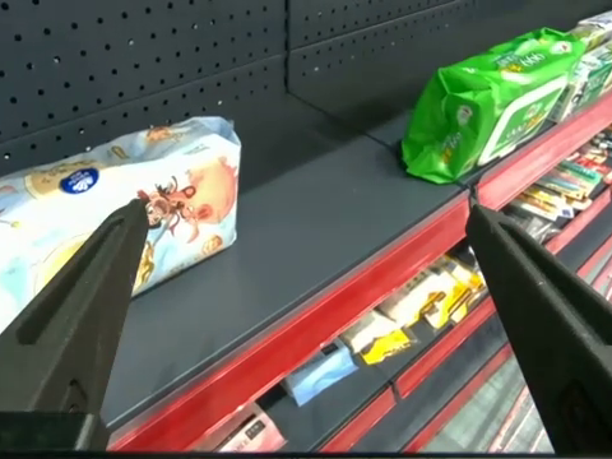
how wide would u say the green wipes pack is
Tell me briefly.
Around 10.3 centimeters across.
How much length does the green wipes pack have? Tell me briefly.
Approximately 20.1 centimeters.
